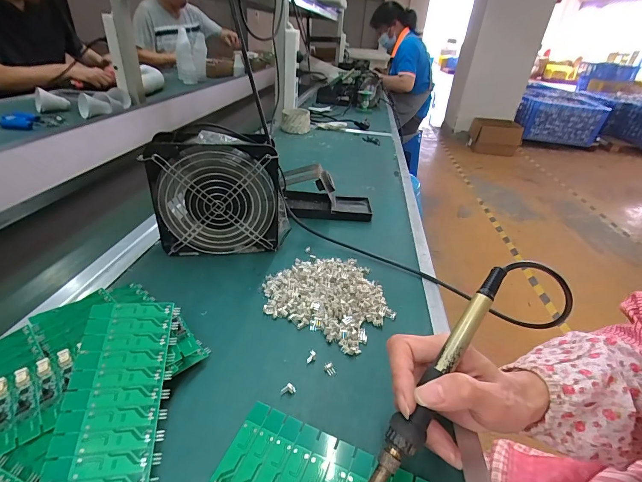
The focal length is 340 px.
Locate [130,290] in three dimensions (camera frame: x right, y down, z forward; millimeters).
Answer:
(-205, 53, 361)

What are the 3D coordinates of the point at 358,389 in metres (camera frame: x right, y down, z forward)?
(0.033, 0.130, 0.294)

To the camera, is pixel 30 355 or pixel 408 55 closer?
pixel 30 355

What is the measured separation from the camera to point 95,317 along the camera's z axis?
27.6cm

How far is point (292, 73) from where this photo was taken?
104.0cm

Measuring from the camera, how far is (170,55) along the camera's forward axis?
2.272 meters

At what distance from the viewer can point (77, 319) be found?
0.310 m

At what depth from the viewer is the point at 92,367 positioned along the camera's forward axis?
0.253 metres

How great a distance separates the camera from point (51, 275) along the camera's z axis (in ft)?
1.724

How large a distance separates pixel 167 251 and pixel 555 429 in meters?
0.445

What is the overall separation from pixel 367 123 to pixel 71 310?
100.6cm

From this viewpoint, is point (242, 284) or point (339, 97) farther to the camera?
point (339, 97)

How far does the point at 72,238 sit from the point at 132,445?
464 millimetres

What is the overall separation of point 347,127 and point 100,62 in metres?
1.428

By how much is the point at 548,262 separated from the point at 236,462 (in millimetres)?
2463

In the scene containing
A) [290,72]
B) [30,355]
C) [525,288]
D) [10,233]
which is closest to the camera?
[30,355]

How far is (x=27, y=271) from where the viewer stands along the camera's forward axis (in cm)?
51.7

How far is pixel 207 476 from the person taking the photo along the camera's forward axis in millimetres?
227

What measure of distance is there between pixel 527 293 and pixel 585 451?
1745 mm

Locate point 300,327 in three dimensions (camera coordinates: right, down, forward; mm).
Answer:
(-21, 91, 352)

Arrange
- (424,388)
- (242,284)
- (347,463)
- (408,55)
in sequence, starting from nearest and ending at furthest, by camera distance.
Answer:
1. (424,388)
2. (347,463)
3. (242,284)
4. (408,55)

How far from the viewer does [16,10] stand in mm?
1391

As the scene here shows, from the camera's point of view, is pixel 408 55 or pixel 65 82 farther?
pixel 408 55
